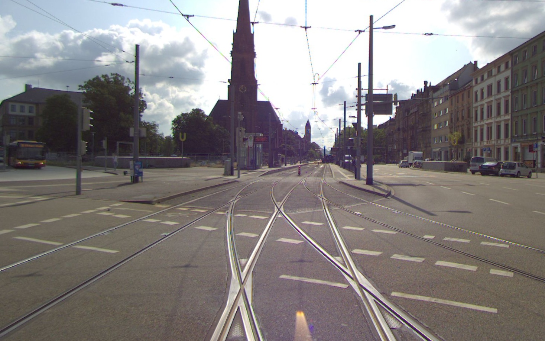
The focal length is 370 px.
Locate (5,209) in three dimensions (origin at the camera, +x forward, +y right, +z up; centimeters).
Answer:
(1061, -713, -100)

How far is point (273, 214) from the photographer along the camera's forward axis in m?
9.67

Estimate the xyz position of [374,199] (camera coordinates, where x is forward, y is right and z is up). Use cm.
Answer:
(1326, 377, -102)

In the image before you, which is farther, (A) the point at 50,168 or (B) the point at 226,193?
(A) the point at 50,168

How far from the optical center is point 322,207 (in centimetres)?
1102

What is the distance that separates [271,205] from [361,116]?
68.1 feet

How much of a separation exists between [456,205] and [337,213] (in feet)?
14.1

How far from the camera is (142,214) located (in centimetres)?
993

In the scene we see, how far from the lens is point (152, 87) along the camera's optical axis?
22382 mm

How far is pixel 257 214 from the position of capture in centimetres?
979

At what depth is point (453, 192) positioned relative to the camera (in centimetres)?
1506

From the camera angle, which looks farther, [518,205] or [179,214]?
[518,205]

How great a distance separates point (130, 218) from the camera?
30.7 ft

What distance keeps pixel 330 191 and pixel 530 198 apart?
7.96 meters

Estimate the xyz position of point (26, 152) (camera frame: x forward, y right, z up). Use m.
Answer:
(40.37, -25.28, 1.83)

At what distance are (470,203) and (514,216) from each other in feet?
8.12

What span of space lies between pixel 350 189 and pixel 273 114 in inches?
1389

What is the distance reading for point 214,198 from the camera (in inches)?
543

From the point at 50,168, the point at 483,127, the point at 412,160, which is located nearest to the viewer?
the point at 50,168

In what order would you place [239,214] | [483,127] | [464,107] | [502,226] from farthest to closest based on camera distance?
1. [464,107]
2. [483,127]
3. [239,214]
4. [502,226]

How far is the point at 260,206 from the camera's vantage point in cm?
1147

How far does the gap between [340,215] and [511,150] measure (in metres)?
53.8

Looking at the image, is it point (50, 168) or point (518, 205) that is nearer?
point (518, 205)
